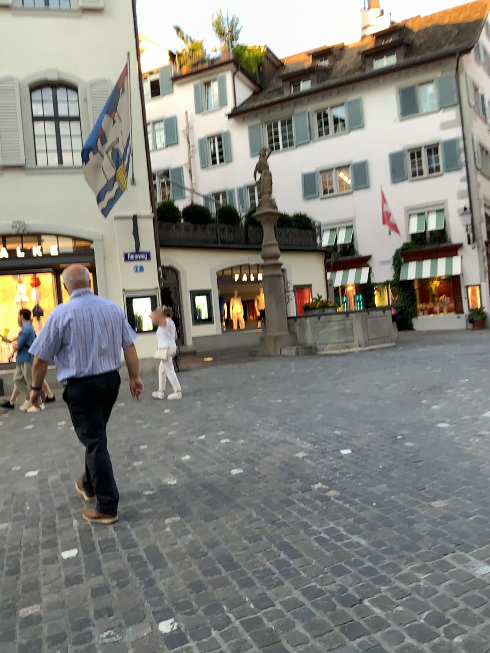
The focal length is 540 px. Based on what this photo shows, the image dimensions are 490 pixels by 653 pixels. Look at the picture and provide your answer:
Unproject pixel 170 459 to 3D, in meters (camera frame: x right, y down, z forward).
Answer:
(-0.64, 1.24, 4.80)

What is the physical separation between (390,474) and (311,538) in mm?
1139

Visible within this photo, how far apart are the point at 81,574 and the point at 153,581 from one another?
42 centimetres

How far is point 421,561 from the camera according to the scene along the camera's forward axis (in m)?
2.68

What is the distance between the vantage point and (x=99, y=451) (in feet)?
11.6

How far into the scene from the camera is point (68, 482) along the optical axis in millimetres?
4484

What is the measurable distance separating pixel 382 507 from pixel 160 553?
1.37 meters

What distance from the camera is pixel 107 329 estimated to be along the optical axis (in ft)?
11.8

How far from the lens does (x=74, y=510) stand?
3840mm

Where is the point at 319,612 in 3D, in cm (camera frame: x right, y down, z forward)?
(33, 127, 236)

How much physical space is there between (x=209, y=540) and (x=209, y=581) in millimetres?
436

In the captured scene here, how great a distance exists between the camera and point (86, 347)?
11.6 ft

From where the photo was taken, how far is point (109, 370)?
11.8ft

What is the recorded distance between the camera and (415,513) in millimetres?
3236

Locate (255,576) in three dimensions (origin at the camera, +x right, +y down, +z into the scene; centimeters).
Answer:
(6, 127, 268)

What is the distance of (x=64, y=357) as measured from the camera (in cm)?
352
